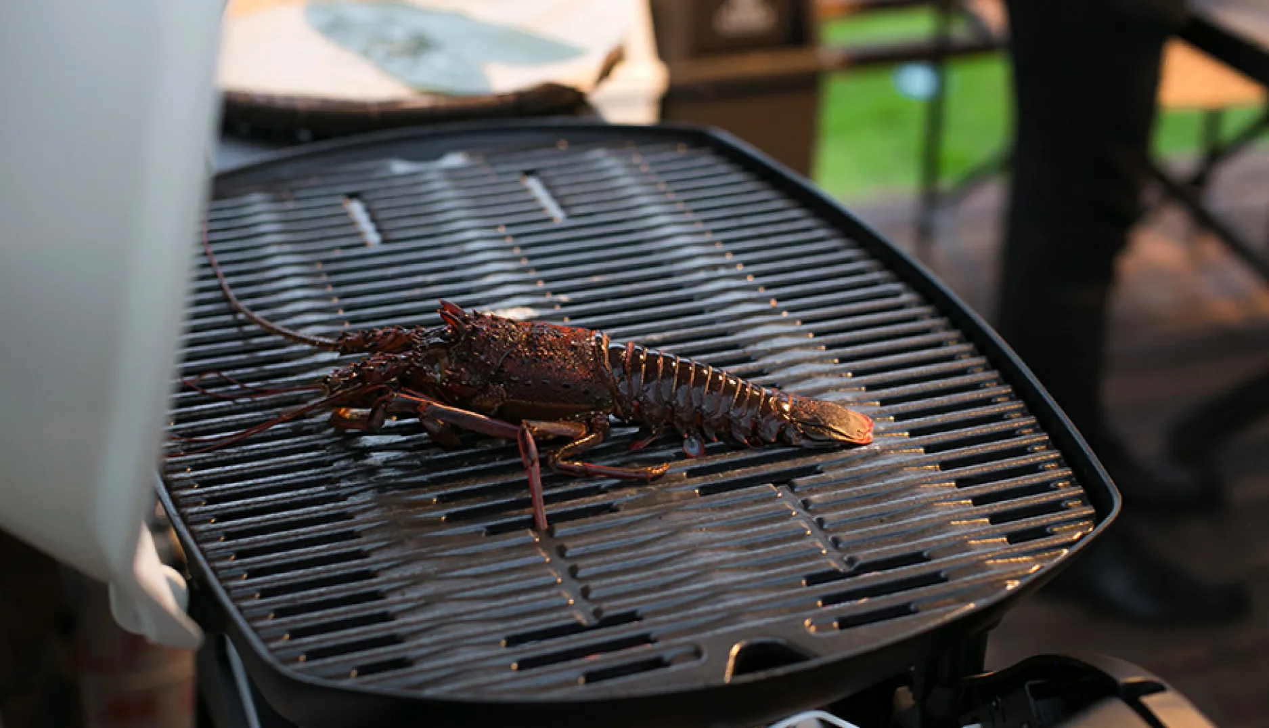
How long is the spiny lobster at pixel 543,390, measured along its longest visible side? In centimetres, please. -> 42.4 centimetres.
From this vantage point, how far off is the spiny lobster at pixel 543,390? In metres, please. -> 1.235 metres.
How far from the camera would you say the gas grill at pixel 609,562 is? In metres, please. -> 1.133 metres.
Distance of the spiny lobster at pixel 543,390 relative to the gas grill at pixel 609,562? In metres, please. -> 0.151 metres.
